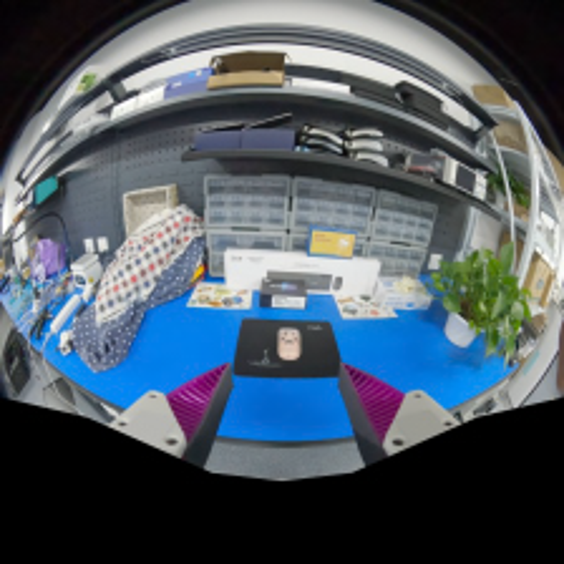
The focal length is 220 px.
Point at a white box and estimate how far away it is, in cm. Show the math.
Pixel: (245, 268)
Edge pixels: (224, 267), (375, 277)
Size in pixels = √((375 - 224)² + (277 - 267)²) = 151 px
Actual size ≈ 53.6 cm
Distance from the camera = focal length × actual size / size in pixels = 220 × 53.6 / 151 = 78.1 cm
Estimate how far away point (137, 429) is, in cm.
6.0
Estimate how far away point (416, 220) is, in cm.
70.7
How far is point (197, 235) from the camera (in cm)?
75.3
